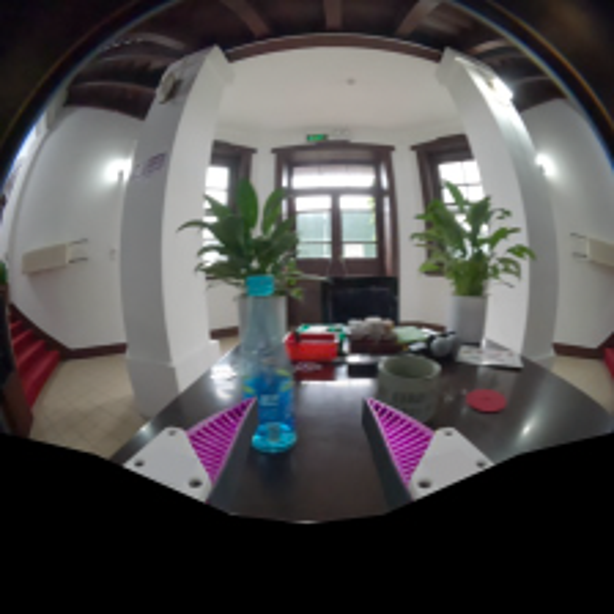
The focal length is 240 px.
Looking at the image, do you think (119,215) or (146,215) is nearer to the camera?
(146,215)

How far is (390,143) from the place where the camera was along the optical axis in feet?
10.565

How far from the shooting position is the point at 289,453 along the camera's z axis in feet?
0.798

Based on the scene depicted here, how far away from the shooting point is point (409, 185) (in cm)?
333.0

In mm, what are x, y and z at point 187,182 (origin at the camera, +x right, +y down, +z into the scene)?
(-563, -576, 903)

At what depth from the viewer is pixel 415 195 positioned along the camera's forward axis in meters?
3.349

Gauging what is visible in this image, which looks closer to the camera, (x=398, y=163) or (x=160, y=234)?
(x=160, y=234)

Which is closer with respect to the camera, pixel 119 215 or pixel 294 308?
pixel 119 215

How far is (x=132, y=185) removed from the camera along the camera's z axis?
0.783m

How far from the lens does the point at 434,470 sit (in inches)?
2.41

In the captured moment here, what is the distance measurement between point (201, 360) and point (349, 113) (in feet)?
12.704

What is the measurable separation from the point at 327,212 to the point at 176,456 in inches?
167.54

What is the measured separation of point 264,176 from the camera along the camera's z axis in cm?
359.8

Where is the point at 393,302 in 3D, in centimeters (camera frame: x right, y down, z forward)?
(47.6, -1.6, 128.9)

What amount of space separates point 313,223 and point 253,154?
1.678 meters

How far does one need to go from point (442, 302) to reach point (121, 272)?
3852 mm

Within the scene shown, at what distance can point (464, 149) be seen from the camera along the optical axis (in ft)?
8.086
